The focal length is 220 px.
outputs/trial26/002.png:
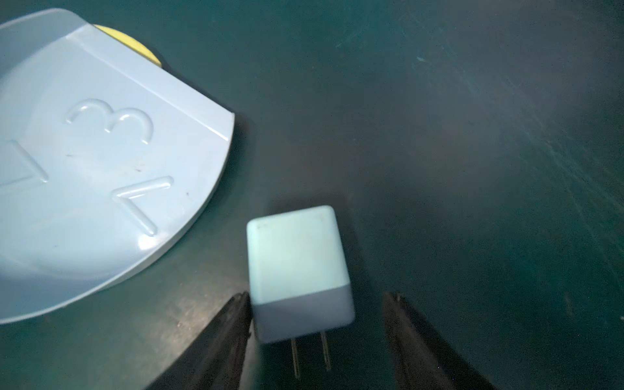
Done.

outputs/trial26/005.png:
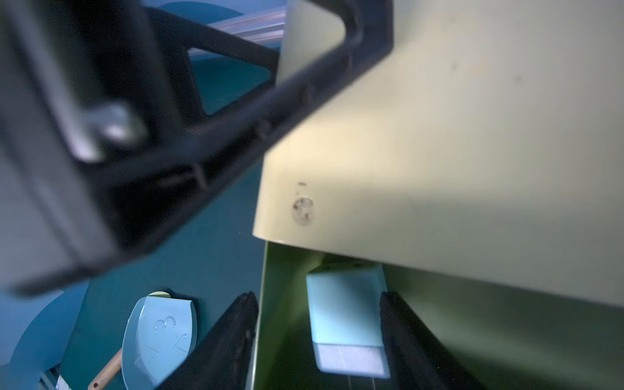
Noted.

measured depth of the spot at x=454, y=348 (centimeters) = 17.1
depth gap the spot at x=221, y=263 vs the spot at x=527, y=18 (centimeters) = 30.1
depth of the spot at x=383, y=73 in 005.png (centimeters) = 7.6
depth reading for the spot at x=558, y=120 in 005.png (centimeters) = 6.1
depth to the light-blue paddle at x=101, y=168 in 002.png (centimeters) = 12.2
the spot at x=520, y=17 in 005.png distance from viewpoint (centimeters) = 6.8
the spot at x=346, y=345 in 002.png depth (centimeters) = 10.8
